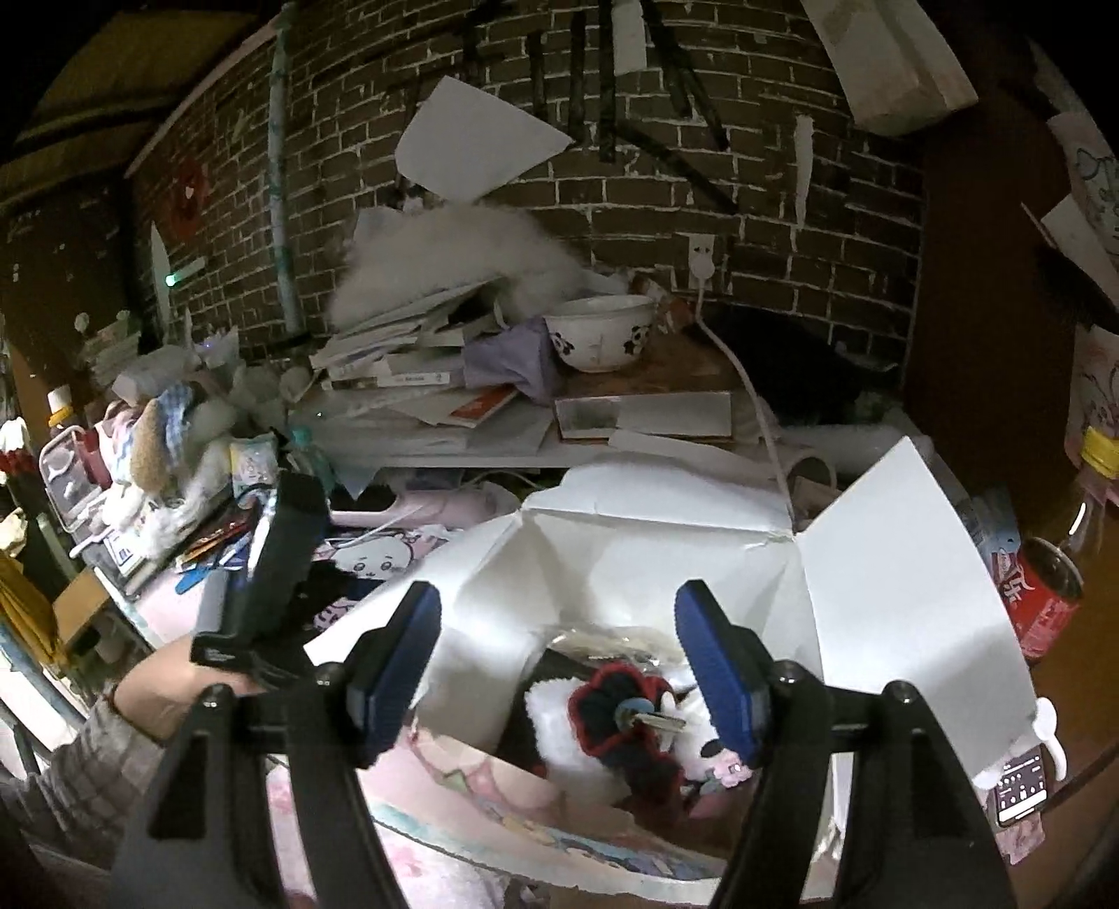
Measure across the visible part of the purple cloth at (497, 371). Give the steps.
Physical span ≈ 9.5 cm
Opposite edges: (464, 380), (553, 358)
Apparent span = √((553 - 464)² + (380 - 358)²) = 92 px
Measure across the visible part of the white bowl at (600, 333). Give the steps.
Physical span ≈ 9.4 cm
Opposite edges: (553, 342), (651, 325)
Apparent span = √((651 - 553)² + (342 - 325)²) = 99 px
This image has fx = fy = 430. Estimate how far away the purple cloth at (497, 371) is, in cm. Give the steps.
Distance from the camera = focal length × physical span / apparent span = 430 × 9.5 / 92 = 44.4 cm
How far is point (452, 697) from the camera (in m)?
0.170
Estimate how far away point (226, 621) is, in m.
0.170
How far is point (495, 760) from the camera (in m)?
0.124
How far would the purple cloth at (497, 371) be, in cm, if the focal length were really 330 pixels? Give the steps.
Distance from the camera = focal length × physical span / apparent span = 330 × 9.5 / 92 = 34.1 cm
